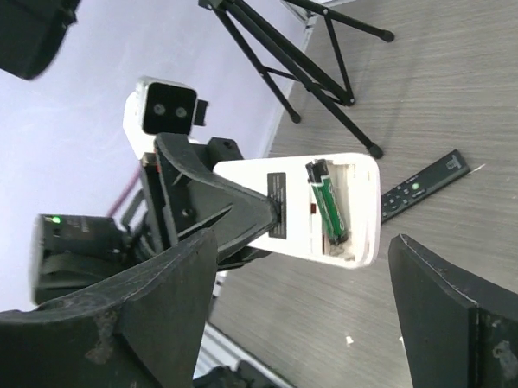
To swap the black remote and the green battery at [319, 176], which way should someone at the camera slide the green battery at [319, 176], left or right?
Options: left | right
right
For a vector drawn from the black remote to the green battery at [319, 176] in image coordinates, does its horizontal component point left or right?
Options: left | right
left
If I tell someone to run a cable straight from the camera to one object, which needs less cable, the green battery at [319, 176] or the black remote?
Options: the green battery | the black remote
the green battery
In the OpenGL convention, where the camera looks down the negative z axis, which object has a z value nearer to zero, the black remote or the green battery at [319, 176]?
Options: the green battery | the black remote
the green battery
